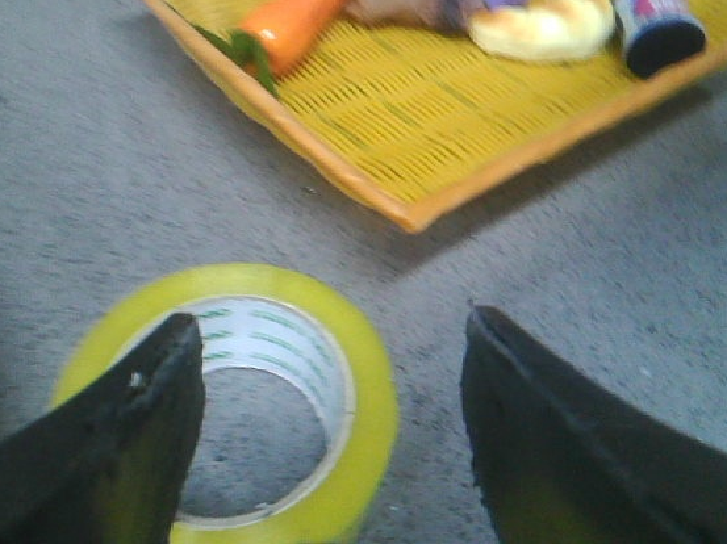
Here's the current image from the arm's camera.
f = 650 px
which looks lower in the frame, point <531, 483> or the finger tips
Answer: point <531, 483>
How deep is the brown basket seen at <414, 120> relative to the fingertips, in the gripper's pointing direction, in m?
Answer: approximately 0.30 m
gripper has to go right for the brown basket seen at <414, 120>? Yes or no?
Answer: yes
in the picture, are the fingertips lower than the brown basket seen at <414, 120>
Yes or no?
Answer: yes
